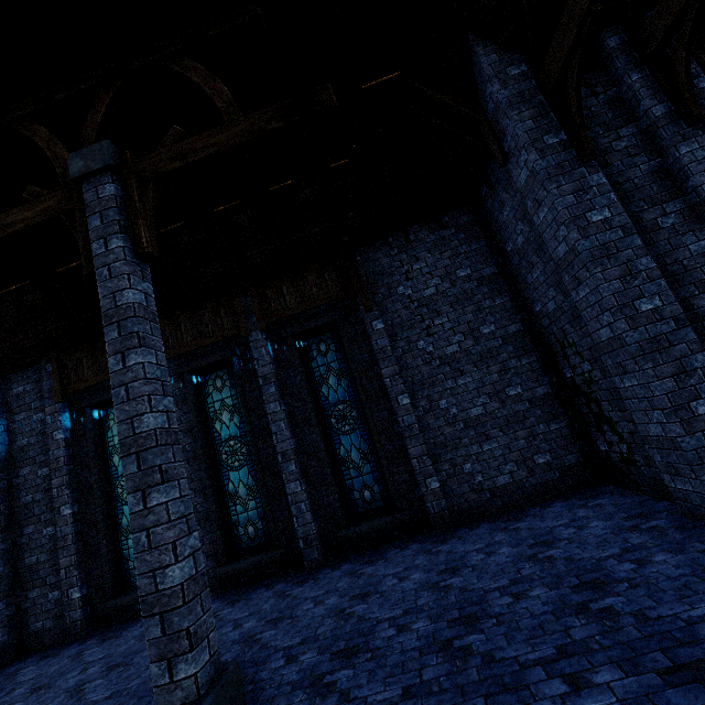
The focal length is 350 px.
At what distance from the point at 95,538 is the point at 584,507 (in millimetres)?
11241

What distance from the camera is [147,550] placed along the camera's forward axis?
3705 mm

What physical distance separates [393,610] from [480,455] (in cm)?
395

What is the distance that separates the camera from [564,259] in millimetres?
5719

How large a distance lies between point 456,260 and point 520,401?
3739 mm

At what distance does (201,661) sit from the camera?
352cm

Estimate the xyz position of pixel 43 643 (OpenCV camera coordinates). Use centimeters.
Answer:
(-738, 695, 841)

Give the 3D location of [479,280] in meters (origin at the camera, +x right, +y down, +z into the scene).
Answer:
(3.14, -1.78, 8.70)

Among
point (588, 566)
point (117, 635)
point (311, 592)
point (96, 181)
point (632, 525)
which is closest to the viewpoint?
point (588, 566)

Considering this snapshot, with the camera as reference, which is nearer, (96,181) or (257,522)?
(96,181)

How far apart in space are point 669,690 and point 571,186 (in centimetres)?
587

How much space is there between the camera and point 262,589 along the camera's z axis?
760 cm

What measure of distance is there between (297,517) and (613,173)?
29.4 ft

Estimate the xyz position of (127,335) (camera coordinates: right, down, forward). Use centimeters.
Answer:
(-275, -21, 430)

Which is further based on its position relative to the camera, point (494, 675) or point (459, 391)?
point (459, 391)

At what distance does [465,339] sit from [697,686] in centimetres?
652

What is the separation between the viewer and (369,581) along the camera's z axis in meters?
6.25

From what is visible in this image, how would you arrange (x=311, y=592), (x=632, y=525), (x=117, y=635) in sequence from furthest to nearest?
(x=117, y=635)
(x=311, y=592)
(x=632, y=525)

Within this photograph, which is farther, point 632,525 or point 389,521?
point 389,521

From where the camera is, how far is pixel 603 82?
603cm

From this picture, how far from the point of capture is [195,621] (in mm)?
3611

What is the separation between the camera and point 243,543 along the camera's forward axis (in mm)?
8648

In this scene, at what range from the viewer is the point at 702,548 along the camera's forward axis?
162 inches
